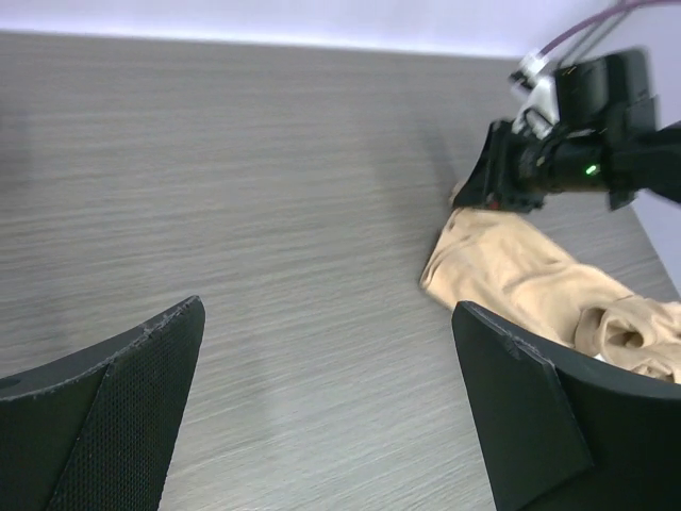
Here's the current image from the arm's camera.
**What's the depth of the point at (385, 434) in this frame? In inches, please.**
16.3 inches.

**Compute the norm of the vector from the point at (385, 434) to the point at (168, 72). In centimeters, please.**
47.4 centimeters.

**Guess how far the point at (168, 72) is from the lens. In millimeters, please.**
492 millimeters.

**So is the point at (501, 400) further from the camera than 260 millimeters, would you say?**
No.

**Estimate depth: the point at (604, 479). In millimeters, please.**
70 millimeters.

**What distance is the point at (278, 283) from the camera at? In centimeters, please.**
43.6 centimeters.

